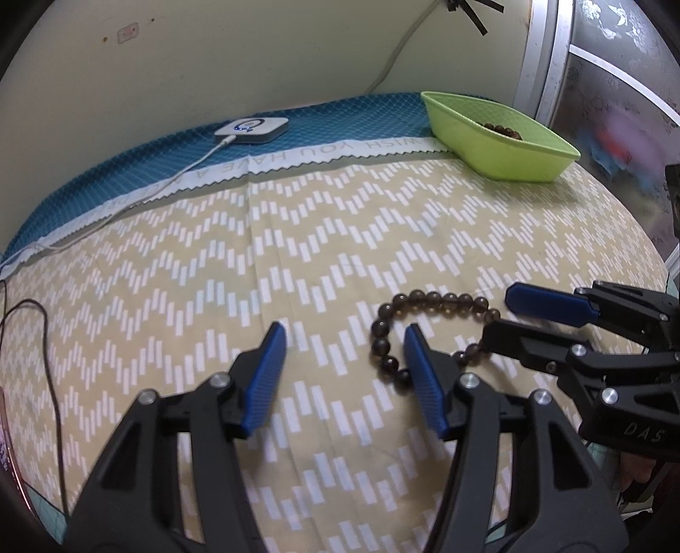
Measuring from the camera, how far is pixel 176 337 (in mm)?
118

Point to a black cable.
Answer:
(46,343)

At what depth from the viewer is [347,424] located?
97mm

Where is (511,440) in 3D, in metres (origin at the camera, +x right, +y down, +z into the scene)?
(0.080, 0.079, 0.085)

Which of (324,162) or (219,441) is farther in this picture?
(324,162)

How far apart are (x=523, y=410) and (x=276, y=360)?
0.10m

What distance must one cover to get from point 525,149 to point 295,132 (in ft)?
0.83

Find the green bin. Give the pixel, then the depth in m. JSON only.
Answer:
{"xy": [502, 145], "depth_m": 0.172}

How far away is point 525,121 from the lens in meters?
0.25

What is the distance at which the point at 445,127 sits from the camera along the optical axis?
0.24 m

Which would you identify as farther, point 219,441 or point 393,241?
point 393,241

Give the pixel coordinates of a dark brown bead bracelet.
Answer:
(429,330)

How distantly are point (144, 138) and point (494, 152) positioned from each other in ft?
1.45

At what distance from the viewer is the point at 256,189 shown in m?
0.20

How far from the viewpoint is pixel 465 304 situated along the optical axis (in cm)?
12.8

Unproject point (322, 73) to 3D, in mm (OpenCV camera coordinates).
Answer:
(-30, -295, 302)

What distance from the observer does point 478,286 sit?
0.459 ft

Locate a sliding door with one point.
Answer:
[616, 85]

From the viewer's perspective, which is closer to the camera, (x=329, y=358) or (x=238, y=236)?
(x=329, y=358)

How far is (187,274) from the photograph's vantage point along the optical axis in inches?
5.66

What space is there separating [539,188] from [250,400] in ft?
1.02
